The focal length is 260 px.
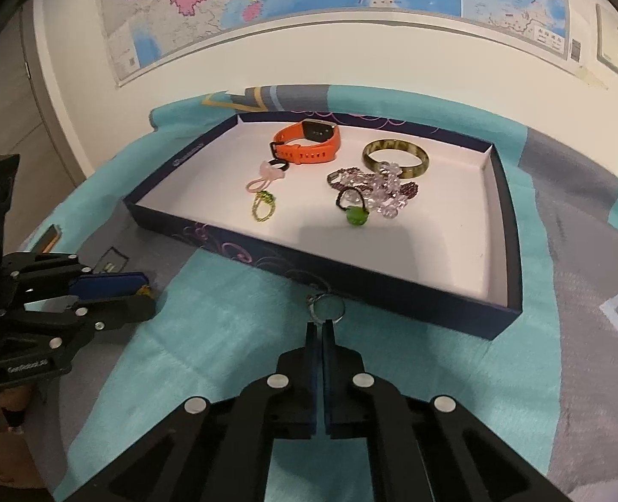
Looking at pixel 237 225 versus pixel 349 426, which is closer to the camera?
pixel 349 426

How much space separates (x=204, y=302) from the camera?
14.9cm

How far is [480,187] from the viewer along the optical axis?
0.190m

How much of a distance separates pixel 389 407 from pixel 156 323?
14.5 centimetres

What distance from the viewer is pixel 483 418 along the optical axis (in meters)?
0.083

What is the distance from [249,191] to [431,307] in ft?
0.549

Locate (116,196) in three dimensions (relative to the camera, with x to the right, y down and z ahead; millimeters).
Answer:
(-250, -75, 269)

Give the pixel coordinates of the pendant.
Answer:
(145, 289)

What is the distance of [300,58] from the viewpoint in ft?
0.957

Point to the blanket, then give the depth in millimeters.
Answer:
[229, 312], 143 millimeters

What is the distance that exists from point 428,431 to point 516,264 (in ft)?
0.326

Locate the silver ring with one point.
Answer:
(325,307)

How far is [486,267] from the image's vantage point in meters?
0.138

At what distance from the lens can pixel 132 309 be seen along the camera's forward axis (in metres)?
0.129

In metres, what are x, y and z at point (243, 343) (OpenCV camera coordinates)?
(-0.035, 0.048, 0.129)

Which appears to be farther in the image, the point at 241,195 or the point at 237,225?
the point at 241,195

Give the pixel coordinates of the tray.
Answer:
[400, 286]

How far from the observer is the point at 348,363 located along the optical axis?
0.087m

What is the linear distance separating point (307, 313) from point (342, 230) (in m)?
0.063

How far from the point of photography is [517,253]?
106mm

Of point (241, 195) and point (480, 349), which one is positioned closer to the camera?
point (480, 349)
